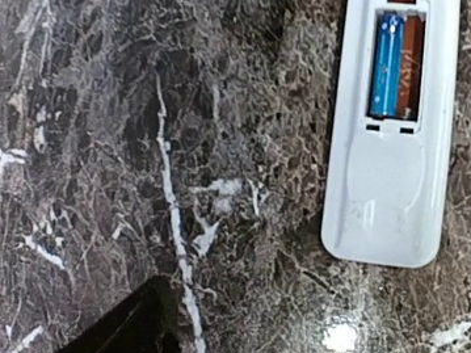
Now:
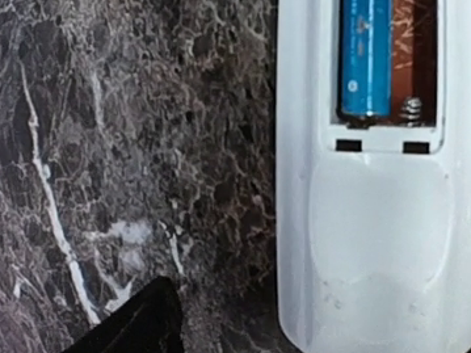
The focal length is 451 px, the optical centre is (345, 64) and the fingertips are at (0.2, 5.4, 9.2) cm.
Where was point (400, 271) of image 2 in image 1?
[394, 197]
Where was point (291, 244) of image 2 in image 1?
[335, 182]
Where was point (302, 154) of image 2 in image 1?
[347, 132]
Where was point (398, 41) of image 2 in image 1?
[402, 80]
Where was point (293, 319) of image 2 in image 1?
[330, 229]
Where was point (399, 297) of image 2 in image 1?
[392, 212]
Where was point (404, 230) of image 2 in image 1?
[397, 173]
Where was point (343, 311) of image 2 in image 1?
[361, 219]
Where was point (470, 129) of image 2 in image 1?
[435, 124]
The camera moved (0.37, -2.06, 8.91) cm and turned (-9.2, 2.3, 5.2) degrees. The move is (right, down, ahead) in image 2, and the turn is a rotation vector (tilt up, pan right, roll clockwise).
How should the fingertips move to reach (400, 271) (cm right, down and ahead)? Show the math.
In image 1: (394, 197)
Lens distortion: significant, but it mostly cancels in the depth
With the camera's turn undone = (394, 197) rotated by (9.2, -2.3, -5.2) degrees = (383, 117)
Parallax in y = 117 - 271 = -154 px
Pixels from centre = 117 - 64 = 53 px
Depth = (focal length * move down - pixels from centre * move ahead) / parallax = (451 * (-2.06) - 53 * 8.91) / (-154) = (-929.06 - 472.23) / (-154) = -1401.29 / (-154) = 9.1 cm
Right of the camera ~ 1.2 cm
Down from the camera ~ 4.5 cm
Offset = (right, down, depth) - fingertips = (1.2, 4.5, 9.1) - (0.2, 5.4, 9.2) = (1.0, -0.9, -0.1) cm
Between the fingers? yes
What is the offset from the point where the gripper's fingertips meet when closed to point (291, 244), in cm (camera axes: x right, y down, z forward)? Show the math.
In image 1: (335, 182)
Lens distortion: significant, but it mostly cancels in the depth
With the camera's turn undone = (335, 182) rotated by (9.2, -2.3, -5.2) degrees = (325, 109)
Parallax in y = 109 - 244 = -135 px
Pixels from centre = 109 - 64 = 45 px
Depth = (focal length * move down - pixels from centre * move ahead) / parallax = (451 * (-2.06) - 45 * 8.91) / (-135) = (-929.06 - 400.95) / (-135) = -1330.01 / (-135) = 9.9 cm
Right of the camera ~ -1.2 cm
Down from the camera ~ 4.2 cm
Offset = (right, down, depth) - fingertips = (-1.2, 4.2, 9.9) - (0.2, 5.4, 9.2) = (-1.4, -1.2, 0.7) cm
Between the fingers? maybe
